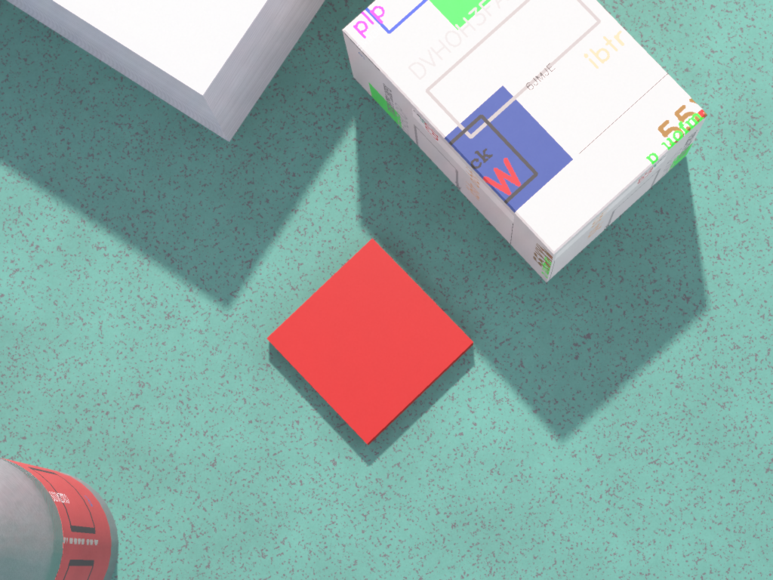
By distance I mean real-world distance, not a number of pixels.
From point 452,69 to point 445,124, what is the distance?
0.021m

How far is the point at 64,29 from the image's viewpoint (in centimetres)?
73.7

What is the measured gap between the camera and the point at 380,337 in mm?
723

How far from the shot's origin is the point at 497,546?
2.351 ft

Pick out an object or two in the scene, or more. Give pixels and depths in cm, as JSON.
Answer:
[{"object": "box", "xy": [528, 110], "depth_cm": 67.4}]

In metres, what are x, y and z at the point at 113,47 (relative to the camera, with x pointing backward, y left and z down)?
(-0.700, 0.106, -0.094)

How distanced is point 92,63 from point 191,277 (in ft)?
0.332

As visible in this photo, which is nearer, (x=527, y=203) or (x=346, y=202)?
(x=527, y=203)

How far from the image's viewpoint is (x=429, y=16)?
681 mm

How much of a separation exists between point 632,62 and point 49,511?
269mm

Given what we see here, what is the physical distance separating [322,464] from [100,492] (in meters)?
0.091

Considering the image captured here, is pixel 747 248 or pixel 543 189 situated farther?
pixel 747 248

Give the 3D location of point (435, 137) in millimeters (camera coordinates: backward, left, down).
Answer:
(-690, -19, -59)

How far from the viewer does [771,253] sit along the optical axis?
2.393 ft

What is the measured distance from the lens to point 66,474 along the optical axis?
0.712 meters

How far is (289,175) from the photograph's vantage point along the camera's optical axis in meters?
0.744

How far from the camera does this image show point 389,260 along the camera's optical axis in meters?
0.727

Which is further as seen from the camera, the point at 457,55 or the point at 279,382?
the point at 279,382
